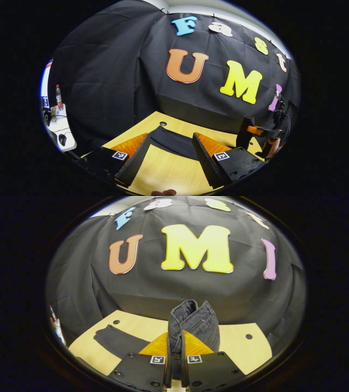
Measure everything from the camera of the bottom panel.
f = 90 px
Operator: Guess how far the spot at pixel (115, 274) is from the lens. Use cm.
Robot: 50cm
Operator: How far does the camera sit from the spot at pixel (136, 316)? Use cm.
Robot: 60cm
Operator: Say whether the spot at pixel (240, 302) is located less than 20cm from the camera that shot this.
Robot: No
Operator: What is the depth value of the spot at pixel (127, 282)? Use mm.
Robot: 494mm
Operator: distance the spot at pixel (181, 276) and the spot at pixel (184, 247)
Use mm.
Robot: 170mm
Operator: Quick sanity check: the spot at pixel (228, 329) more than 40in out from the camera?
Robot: No
